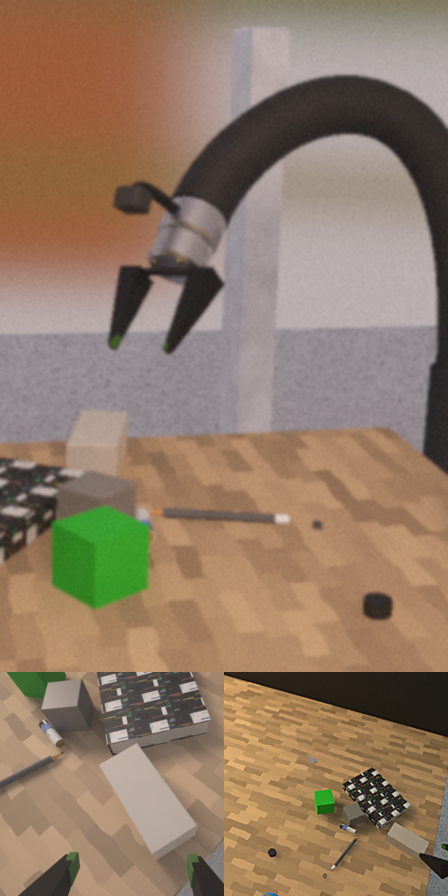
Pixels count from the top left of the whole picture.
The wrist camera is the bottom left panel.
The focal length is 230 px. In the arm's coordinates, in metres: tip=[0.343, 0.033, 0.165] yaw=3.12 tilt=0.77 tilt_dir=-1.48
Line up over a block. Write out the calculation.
Block: pixel (149, 801)
Going straight down, the gripper lands at: (151, 872)
Gap right in the image ≈ 0.002 m
Gap up in the image ≈ 0.063 m
Image right, in the arm's axes = (cos(yaw), sin(yaw)) = (cos(3.12), sin(3.12)) = (-1.000, 0.022)
Image up, in the arm's axes = (-sin(yaw), cos(yaw)) = (-0.022, -1.000)
Move = gap right × image right + gap up × image up = 0.002 × (-1.000, 0.022) + 0.063 × (-0.022, -1.000) = (-0.003, -0.063) m
Goal = tip + move = (0.343, 0.033) + (-0.003, -0.063) = (0.340, -0.030) m
Distance to move = √((-0.003)² + (-0.063)²) = 0.063 m
Already lined up (within 0.02 m)? 0.063 ≥ 0.02, so no
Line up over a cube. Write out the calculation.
Cube: pixel (68, 706)
Going straight down, the gripper lands at: (151, 872)
Gap right in the image ≈ -0.101 m
Gap up in the image ≈ 0.191 m
Image right, in the arm's axes = (cos(yaw), sin(yaw)) = (cos(3.12), sin(3.12)) = (-1.000, 0.022)
Image up, in the arm's axes = (-sin(yaw), cos(yaw)) = (-0.022, -1.000)
Move = gap right × image right + gap up × image up = -0.101 × (-1.000, 0.022) + 0.191 × (-0.022, -1.000) = (0.097, -0.193) m
Goal = tip + move = (0.343, 0.033) + (0.097, -0.193) = (0.440, -0.160) m
Distance to move = √(0.097² + (-0.193)²) = 0.216 m
Already lined up (within 0.02 m)? 0.216 ≥ 0.02, so no
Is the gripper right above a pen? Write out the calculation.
Pen: pixel (26, 771)
Going straight down, the gripper lands at: (151, 872)
Gap right in the image ≈ -0.168 m
Gap up in the image ≈ 0.122 m
Image right, in the arm's axes = (cos(yaw), sin(yaw)) = (cos(3.12), sin(3.12)) = (-1.000, 0.022)
Image up, in the arm's axes = (-sin(yaw), cos(yaw)) = (-0.022, -1.000)
Move = gap right × image right + gap up × image up = -0.168 × (-1.000, 0.022) + 0.122 × (-0.022, -1.000) = (0.165, -0.126) m
Goal = tip + move = (0.343, 0.033) + (0.165, -0.126) = (0.508, -0.093) m
Distance to move = √(0.165² + (-0.126)²) = 0.208 m
Lined up (within 0.02 m)? 0.208 ≥ 0.02, so no
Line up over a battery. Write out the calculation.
Battery: pixel (52, 734)
Going straight down, the gripper lands at: (151, 872)
Gap right in the image ≈ -0.139 m
Gap up in the image ≈ 0.177 m
Image right, in the arm's axes = (cos(yaw), sin(yaw)) = (cos(3.12), sin(3.12)) = (-1.000, 0.022)
Image up, in the arm's axes = (-sin(yaw), cos(yaw)) = (-0.022, -1.000)
Move = gap right × image right + gap up × image up = -0.139 × (-1.000, 0.022) + 0.177 × (-0.022, -1.000) = (0.135, -0.180) m
Goal = tip + move = (0.343, 0.033) + (0.135, -0.180) = (0.478, -0.147) m
Distance to move = √(0.135² + (-0.180)²) = 0.225 m
Already lined up (within 0.02 m)? 0.225 ≥ 0.02, so no
